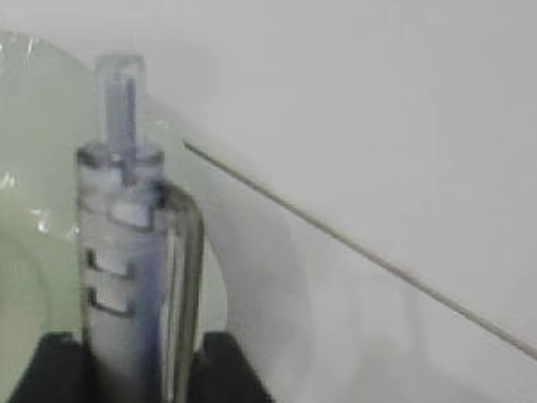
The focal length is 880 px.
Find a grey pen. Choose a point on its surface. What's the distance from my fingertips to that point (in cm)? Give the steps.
Where the fingertips would meet: at (130, 358), depth ≈ 12.1 cm
Grey pen: at (142, 230), depth ≈ 10.5 cm
Forward = object depth − fingertip depth = 10.5 − 12.1 = -1.6 cm
Right of the fingertips ≈ 0.2 cm
Down from the fingertips ≈ -1.9 cm
Distance = √(forward² + right² + down²) = √((-1.6)² + 0.2² + (-1.9)²) = 2.5 cm
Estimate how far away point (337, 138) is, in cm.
41.0
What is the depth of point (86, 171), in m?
0.105
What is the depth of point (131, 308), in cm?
10.8
